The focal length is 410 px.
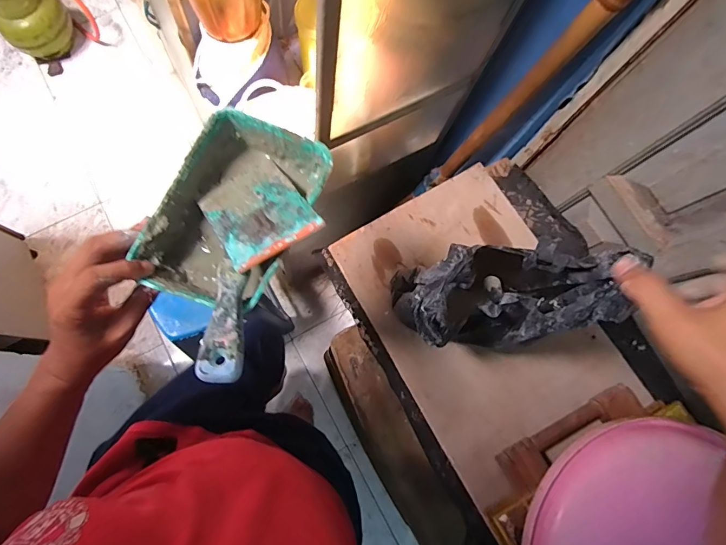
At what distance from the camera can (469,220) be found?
0.726 m

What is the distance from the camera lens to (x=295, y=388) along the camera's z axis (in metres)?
1.365

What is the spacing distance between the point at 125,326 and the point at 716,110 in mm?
647

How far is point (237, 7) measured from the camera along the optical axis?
0.676 metres

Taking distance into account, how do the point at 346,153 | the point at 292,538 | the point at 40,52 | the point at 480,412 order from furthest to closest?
the point at 40,52 > the point at 346,153 > the point at 480,412 > the point at 292,538

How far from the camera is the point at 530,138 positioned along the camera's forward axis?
745 mm

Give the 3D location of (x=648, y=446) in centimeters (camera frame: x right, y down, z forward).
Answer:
(35.6, 22.0, 55.5)

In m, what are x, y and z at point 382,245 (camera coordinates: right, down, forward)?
(0.030, -0.046, 0.700)

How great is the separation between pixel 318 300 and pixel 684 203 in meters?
1.065

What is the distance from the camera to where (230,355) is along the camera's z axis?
273mm

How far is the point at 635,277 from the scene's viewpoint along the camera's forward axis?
312mm

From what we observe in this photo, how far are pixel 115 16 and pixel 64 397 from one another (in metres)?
1.876

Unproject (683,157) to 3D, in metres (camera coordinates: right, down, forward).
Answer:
(0.388, -0.141, 0.543)

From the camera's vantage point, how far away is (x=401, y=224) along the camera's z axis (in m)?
0.717

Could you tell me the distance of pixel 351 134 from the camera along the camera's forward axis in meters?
0.661

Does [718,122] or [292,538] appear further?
[718,122]

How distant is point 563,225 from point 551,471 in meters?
0.409

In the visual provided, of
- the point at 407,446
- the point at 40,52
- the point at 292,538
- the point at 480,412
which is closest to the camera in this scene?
the point at 292,538

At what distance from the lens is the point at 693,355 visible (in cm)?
27.6

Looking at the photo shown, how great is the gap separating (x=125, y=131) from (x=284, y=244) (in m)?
1.776

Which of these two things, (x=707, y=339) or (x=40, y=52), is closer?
(x=707, y=339)

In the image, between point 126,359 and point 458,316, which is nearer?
point 458,316

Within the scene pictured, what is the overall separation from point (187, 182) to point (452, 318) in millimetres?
343
